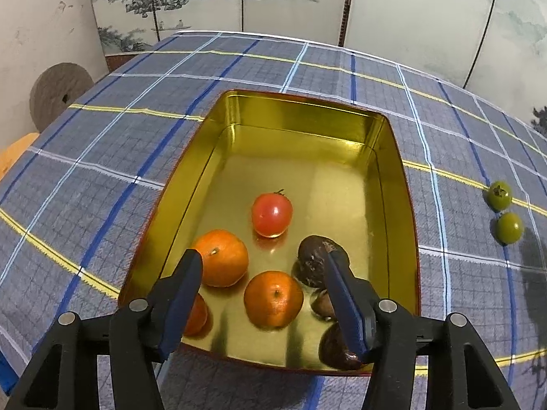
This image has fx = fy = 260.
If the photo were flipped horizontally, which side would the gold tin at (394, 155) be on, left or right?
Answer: Left
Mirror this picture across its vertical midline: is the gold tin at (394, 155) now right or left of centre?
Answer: Left
